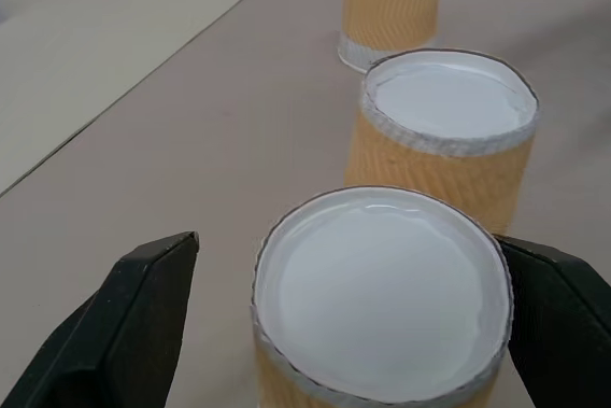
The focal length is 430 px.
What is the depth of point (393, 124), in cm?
12.4
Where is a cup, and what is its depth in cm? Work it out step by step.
Location: (382, 295)
Edge pixels: (254, 332), (510, 328)
Size in the image = √((510 − 254)² + (332 − 328)²) = 256 px
True size ≈ 4.5 cm
Depth = focal length × true size / size in the image = 430 × 4.5 / 256 = 7.6 cm
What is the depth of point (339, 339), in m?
0.075
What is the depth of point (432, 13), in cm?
28.5
